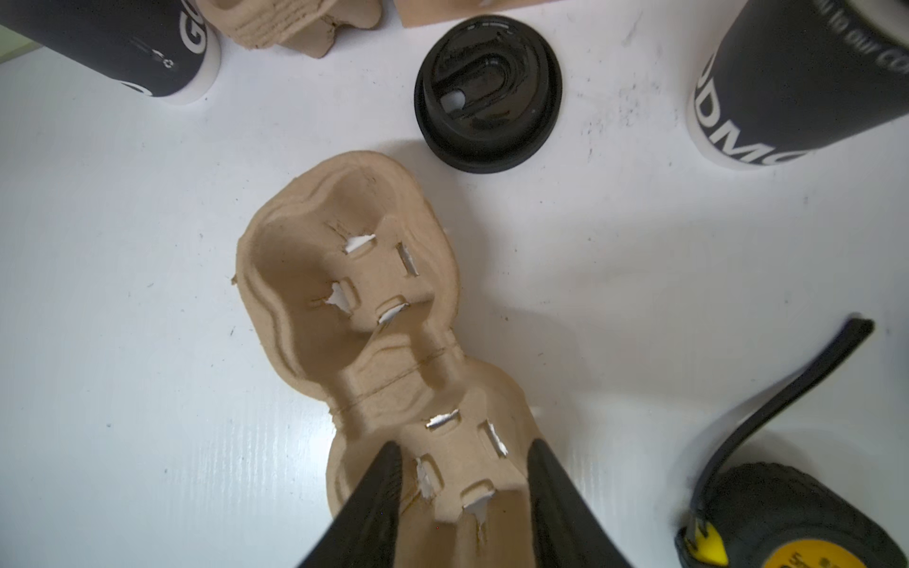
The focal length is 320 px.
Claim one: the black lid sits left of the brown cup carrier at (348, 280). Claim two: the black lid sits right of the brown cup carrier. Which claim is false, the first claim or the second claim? the first claim
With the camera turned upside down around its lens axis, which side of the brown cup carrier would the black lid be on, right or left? left
